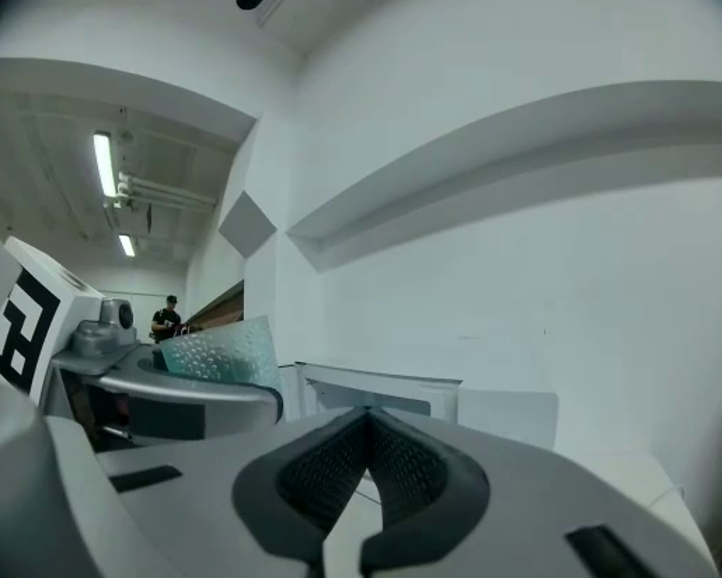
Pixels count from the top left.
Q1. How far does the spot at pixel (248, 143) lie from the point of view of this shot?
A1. 830 millimeters

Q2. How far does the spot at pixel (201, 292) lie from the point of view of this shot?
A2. 2436 millimeters

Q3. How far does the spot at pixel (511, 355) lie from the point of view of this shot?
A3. 380 millimeters

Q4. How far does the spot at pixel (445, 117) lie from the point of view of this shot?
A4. 375 millimeters

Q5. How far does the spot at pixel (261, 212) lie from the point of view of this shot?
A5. 753 millimeters

